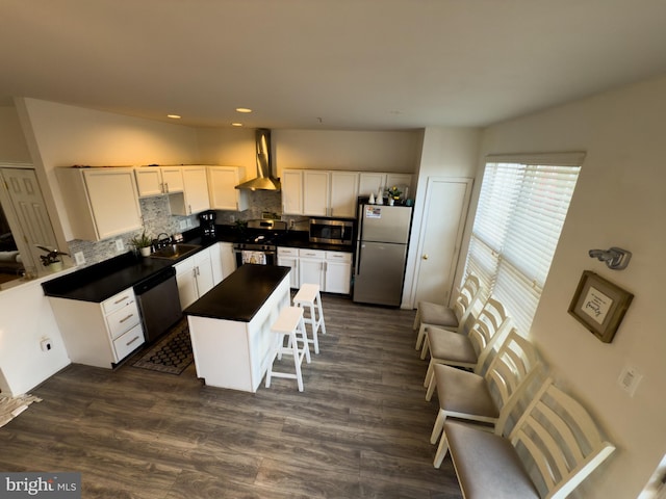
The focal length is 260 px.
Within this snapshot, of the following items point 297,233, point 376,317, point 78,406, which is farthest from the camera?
point 297,233

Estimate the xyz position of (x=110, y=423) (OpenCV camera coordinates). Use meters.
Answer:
(-1.81, 1.42, 2.14)

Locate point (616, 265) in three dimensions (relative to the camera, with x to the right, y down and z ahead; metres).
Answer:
(1.37, 0.08, 1.27)

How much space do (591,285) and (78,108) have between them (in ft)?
14.7

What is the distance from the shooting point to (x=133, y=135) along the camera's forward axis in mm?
3326

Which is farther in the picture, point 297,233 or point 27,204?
point 297,233

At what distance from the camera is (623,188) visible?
131 cm

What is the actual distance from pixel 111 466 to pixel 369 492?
5.94 feet

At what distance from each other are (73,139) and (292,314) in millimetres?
2822

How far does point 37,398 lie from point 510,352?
3956 millimetres

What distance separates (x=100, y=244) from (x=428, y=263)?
409cm

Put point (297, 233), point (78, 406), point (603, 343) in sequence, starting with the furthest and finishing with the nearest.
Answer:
point (297, 233) > point (78, 406) > point (603, 343)

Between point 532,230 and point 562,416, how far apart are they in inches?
50.4

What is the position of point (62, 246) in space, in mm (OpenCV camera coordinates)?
(-2751, -27, 2686)

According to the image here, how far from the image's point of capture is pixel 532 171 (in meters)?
2.15

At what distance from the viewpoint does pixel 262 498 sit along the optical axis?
1714 millimetres

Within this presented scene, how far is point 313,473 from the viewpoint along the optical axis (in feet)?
6.14

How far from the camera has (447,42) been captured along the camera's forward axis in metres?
0.98

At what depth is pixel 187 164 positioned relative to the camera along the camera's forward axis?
430 centimetres

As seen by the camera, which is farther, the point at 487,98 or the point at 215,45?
the point at 487,98

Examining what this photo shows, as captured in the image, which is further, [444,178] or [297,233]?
[297,233]

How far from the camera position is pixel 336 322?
3.63 metres

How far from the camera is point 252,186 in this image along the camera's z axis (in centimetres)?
416
